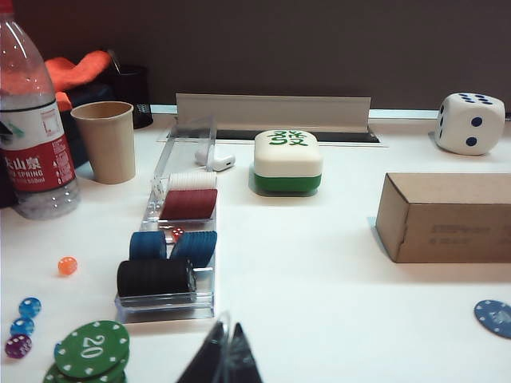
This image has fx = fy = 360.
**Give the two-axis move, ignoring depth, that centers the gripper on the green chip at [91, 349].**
Jog 3.4in left and 3.7in down.

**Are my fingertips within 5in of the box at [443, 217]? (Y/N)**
N.

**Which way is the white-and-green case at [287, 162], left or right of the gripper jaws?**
Right!

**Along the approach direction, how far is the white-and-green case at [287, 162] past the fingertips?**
It's 13.1in.

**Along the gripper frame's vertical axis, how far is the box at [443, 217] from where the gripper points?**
Go 3.9in down.

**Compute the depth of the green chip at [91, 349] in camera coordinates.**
Maybe 7.9in.

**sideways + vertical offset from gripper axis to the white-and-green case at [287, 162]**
It's 1.4in right and 3.9in down.

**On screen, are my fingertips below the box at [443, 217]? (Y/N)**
Y.

